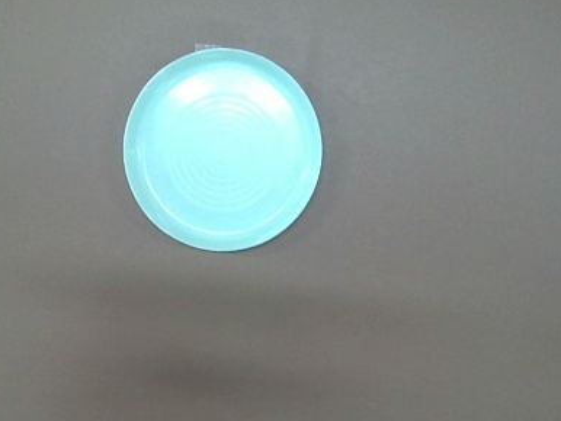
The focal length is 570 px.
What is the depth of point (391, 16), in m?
0.51
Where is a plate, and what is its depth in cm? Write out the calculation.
Pixel: (221, 140)
Edges: (223, 48), (223, 250)
Apparent size = 250 - 48 = 202 px
Real size ~ 18.6 cm
Distance from the camera = focal length * real size / apparent size = 570 * 18.6 / 202 = 52.5 cm
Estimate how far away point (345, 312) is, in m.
0.56
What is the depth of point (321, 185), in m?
0.54
